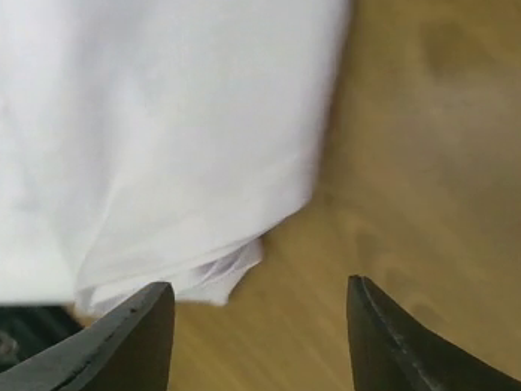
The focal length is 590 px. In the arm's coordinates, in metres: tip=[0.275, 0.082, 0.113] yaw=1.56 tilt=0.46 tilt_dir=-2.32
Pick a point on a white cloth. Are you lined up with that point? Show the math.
White cloth: pixel (69, 52)
Where the gripper would land: (348, 144)
Offset right in the image ≈ -0.114 m
Offset up in the image ≈ 0.027 m
Image right, in the arm's axes = (cos(yaw), sin(yaw)) = (cos(1.56), sin(1.56)) = (0.011, 1.000)
Image up, in the arm's axes = (-sin(yaw), cos(yaw)) = (-1.000, 0.011)
Move = offset right × image right + offset up × image up = -0.114 × (0.011, 1.000) + 0.027 × (-1.000, 0.011) = (-0.028, -0.114) m
Goal = tip + move = (0.275, 0.082) + (-0.028, -0.114) = (0.247, -0.032) m
Length of the move = √((-0.028)² + (-0.114)²) = 0.117 m
Lined up (within 0.02 m)? 0.117 ≥ 0.02, so no
